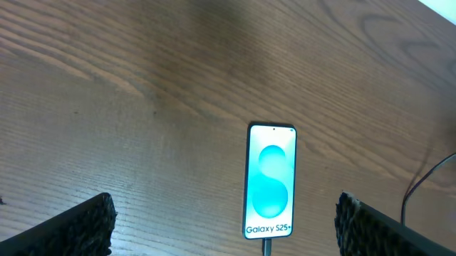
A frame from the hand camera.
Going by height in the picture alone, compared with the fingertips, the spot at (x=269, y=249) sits lower.
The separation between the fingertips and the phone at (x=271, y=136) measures 23.7 centimetres.
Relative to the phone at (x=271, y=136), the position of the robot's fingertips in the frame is lower.
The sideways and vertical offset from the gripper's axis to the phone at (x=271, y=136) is 5.9 centimetres to the right and 8.0 centimetres down.
